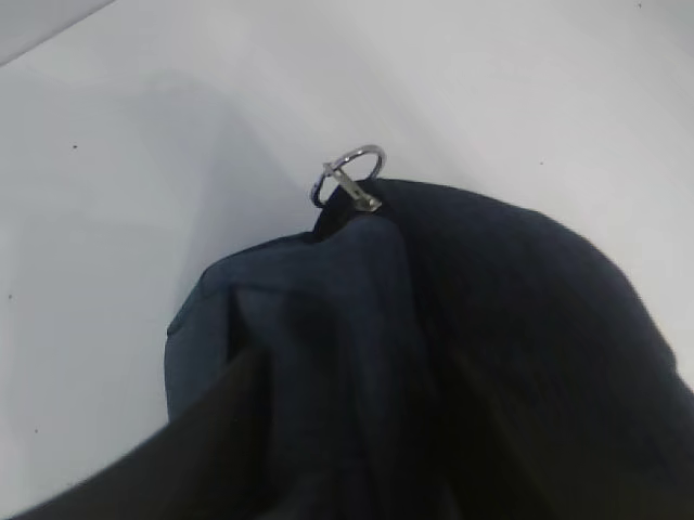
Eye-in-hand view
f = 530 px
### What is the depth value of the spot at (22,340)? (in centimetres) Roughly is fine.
Close to 23cm.

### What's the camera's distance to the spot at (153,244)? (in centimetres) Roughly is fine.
It's about 25cm away.

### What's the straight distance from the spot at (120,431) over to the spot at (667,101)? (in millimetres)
Around 361mm, point to point.

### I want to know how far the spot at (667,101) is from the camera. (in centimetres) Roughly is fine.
I'd say 34cm.

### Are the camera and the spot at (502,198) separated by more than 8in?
yes

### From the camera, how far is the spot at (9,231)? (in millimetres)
Around 242mm.

